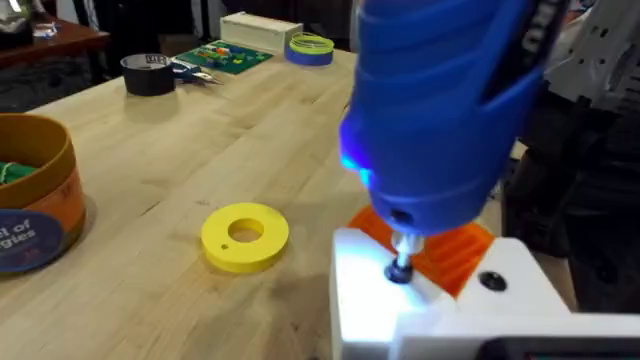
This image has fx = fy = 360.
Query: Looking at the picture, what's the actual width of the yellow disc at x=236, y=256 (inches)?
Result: 3.4in
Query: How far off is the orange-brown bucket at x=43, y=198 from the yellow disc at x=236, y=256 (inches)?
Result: 6.5in
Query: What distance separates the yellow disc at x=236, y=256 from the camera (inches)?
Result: 13.6in
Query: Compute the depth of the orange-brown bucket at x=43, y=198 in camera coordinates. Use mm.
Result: 300mm
